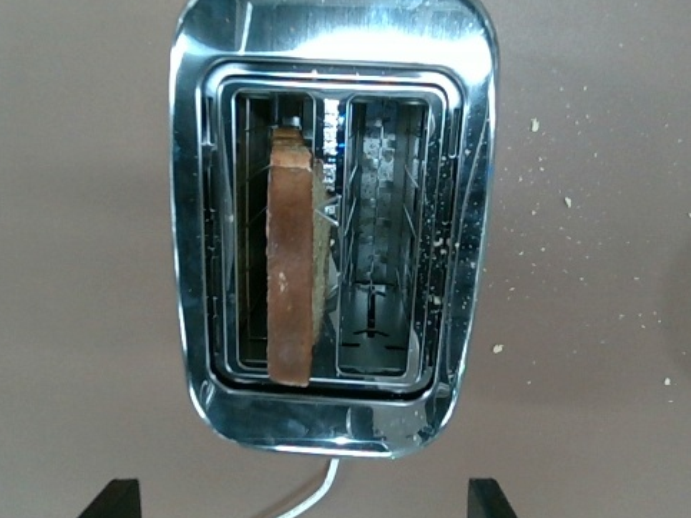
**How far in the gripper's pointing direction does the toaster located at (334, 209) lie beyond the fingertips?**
10.6 centimetres ahead.

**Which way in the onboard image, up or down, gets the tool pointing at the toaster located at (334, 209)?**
In the picture, up.

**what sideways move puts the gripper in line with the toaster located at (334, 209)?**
For the toaster located at (334, 209): 0.7 centimetres right.

